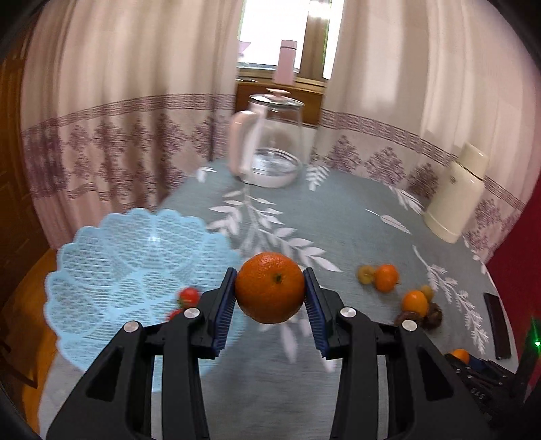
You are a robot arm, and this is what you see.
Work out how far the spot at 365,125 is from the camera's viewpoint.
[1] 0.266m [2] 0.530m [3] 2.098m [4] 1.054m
2

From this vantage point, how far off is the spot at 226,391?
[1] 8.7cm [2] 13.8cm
2

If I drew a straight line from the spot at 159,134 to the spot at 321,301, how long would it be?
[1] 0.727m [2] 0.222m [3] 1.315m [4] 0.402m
1

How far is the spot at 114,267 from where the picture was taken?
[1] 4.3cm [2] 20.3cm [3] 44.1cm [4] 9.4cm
2

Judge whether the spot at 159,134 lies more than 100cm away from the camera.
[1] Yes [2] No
2

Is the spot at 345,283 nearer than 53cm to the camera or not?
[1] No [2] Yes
2

